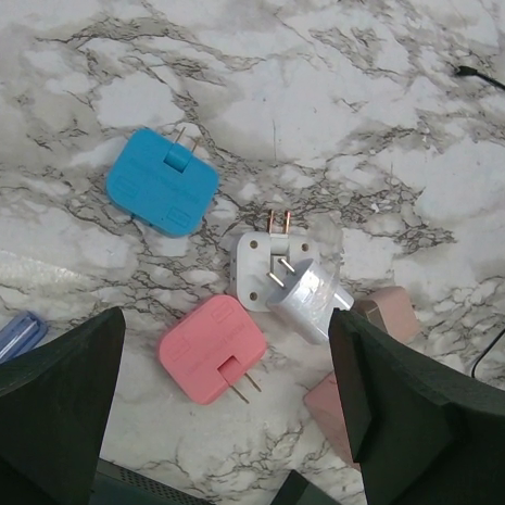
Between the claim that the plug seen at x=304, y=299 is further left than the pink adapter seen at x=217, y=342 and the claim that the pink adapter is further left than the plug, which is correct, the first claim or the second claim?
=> The second claim.
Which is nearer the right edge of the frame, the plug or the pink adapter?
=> The plug.
